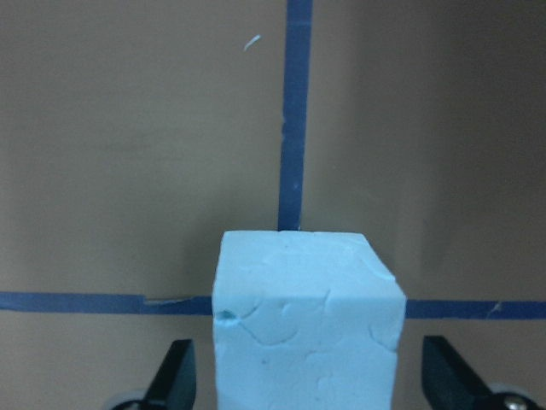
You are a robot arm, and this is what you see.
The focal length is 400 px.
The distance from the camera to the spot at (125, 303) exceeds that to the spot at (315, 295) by 6.4 cm.
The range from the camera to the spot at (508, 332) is 19.3 cm.
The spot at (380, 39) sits 15.7 cm from the camera.
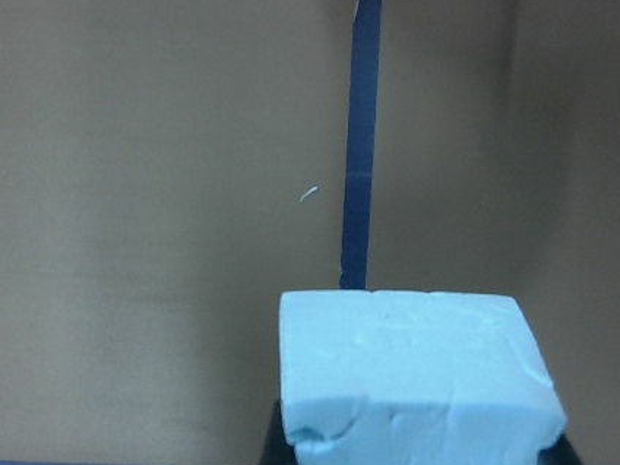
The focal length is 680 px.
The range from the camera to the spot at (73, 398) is 26.8 cm.
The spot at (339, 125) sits 24.4 cm from the camera.
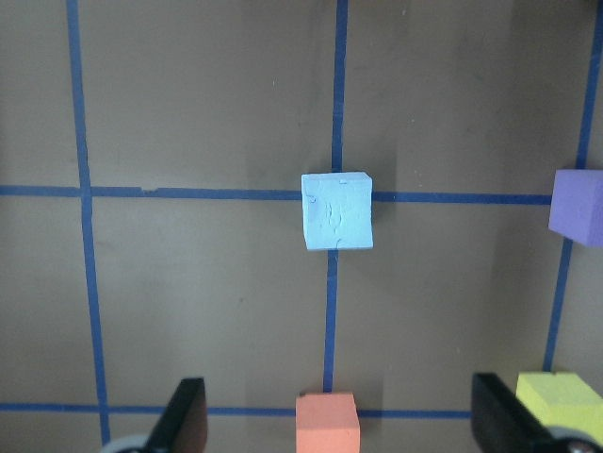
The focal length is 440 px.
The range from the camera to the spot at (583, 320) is 45.8 cm.
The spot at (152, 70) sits 40.2 cm from the camera.
